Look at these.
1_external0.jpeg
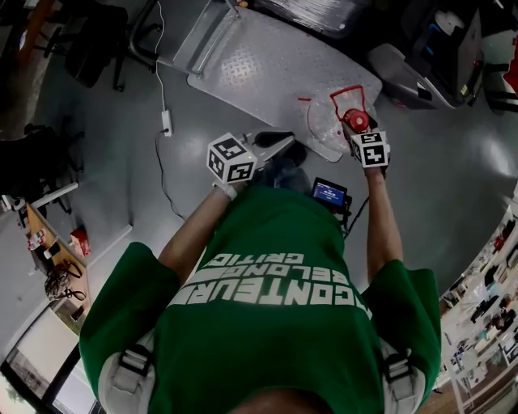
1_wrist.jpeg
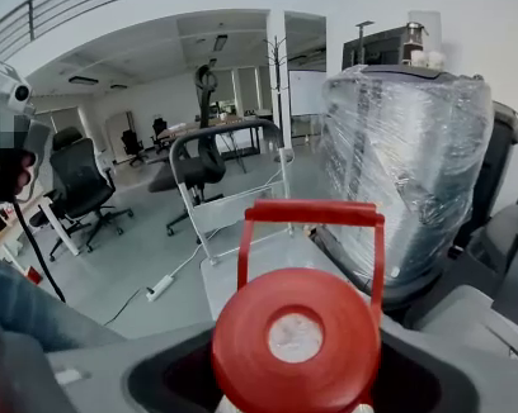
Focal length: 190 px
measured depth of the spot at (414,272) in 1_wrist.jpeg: 24.9 inches.
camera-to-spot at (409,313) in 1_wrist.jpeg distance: 24.2 inches.
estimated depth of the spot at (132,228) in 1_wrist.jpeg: 77.1 inches.
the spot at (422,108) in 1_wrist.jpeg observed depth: 16.1 inches.
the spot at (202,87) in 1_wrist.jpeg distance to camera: 47.2 inches.
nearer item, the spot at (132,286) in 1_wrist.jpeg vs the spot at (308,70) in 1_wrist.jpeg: The spot at (132,286) in 1_wrist.jpeg.
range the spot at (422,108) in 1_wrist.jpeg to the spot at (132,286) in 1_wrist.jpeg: 72.9 inches.
